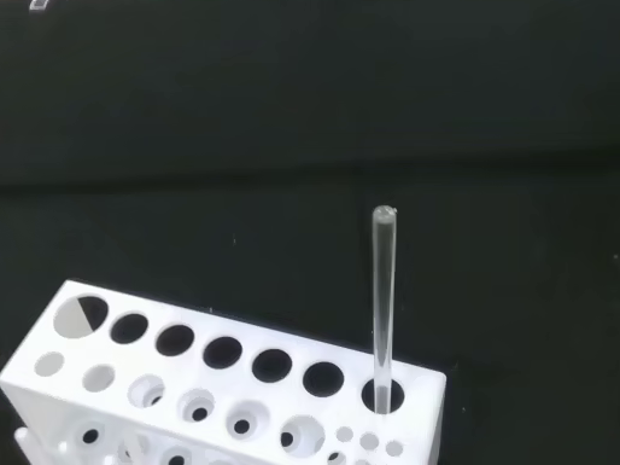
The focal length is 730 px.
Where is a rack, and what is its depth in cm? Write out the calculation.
Location: (227, 388)
Endpoints: (0, 373), (443, 373)
Size in the image = 443 − 0 = 443 px
Physical size ≈ 23.5 cm
Distance from the camera = focal length × physical size ÷ size in the image = 730 × 23.5 ÷ 443 = 38.7 cm
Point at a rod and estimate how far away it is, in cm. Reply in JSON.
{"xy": [384, 302], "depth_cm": 28.4}
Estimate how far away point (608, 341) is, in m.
0.488
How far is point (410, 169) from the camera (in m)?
0.617
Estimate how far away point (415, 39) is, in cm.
75.5
